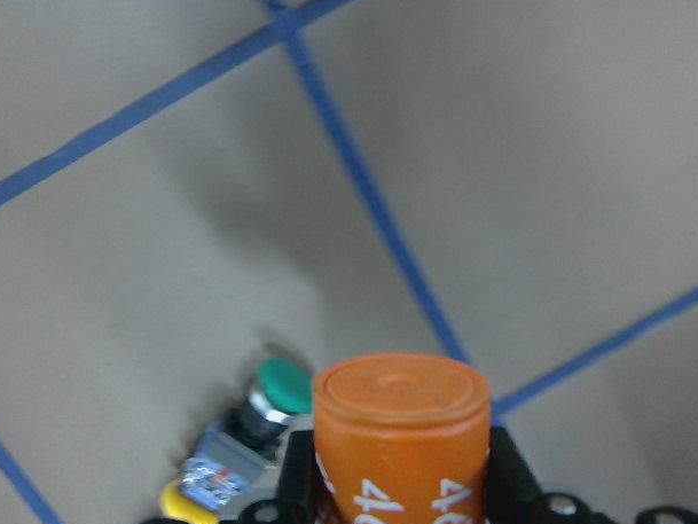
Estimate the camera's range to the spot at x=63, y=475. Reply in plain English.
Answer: From the lens, the spot at x=63, y=475 is about 28.9 centimeters away.
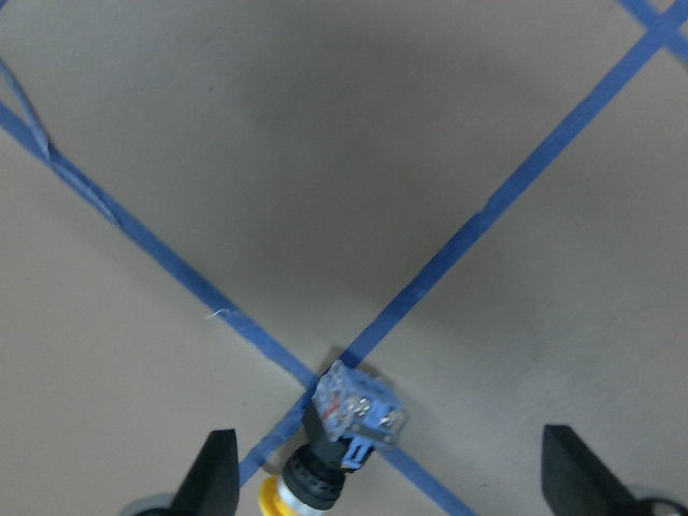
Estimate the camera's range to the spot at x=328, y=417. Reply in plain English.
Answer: From the lens, the spot at x=328, y=417 is about 22.7 centimeters away.
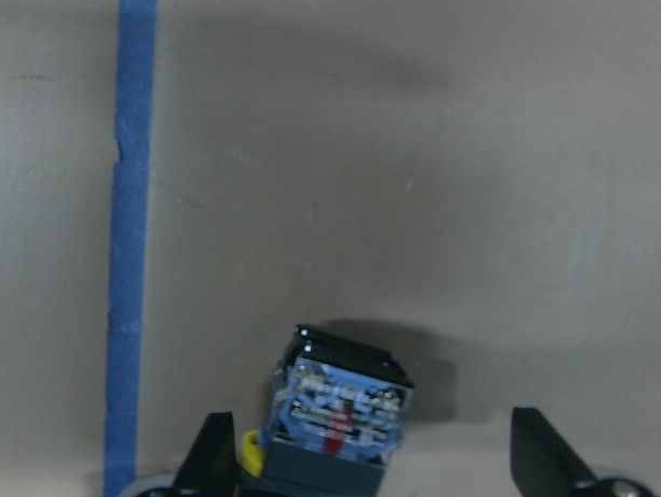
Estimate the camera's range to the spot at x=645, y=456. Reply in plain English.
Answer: From the lens, the spot at x=645, y=456 is about 18.0 centimeters away.
